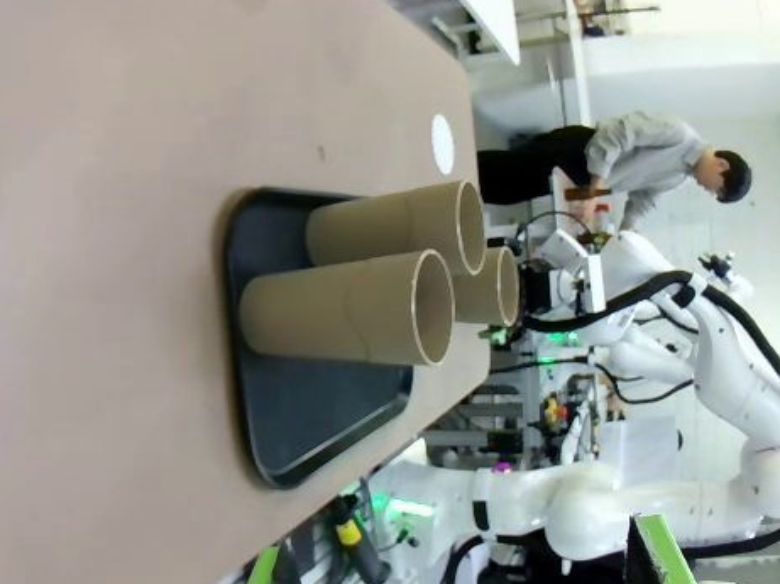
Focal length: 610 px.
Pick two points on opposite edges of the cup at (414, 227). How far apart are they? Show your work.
Real span ≈ 17.0 cm
Edges: (307, 227), (483, 227)
Apparent span = 483 - 307 = 176 px
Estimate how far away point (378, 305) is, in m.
0.42
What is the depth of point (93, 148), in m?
0.34
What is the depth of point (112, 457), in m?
0.36
